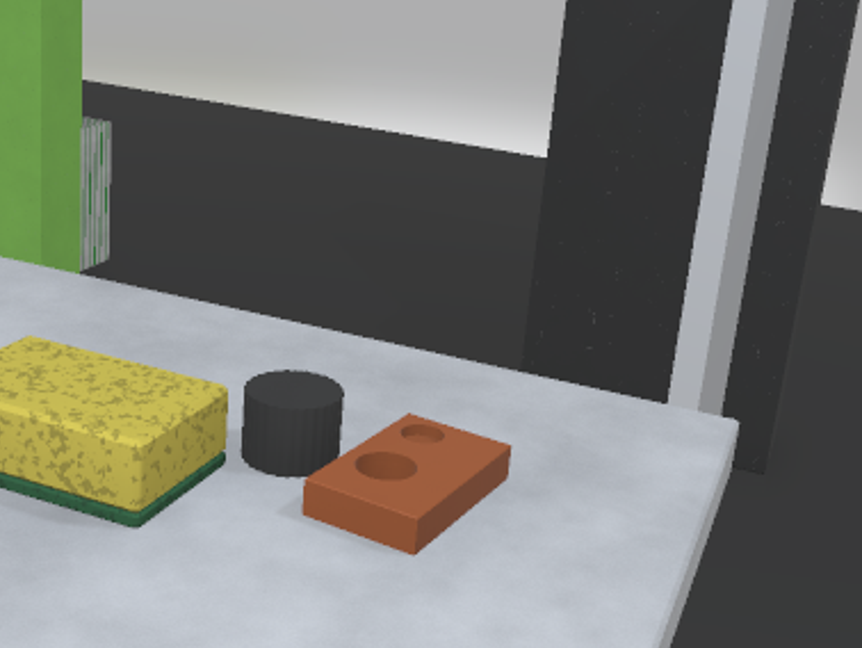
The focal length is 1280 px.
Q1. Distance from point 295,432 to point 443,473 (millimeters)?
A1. 63 mm

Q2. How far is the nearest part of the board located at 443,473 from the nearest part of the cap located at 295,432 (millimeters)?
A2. 13 mm

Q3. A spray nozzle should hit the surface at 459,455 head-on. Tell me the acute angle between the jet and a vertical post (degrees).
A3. 0 degrees

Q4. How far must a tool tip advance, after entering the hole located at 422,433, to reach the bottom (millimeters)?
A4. 5 mm

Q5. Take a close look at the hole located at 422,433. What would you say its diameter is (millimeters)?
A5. 19 mm

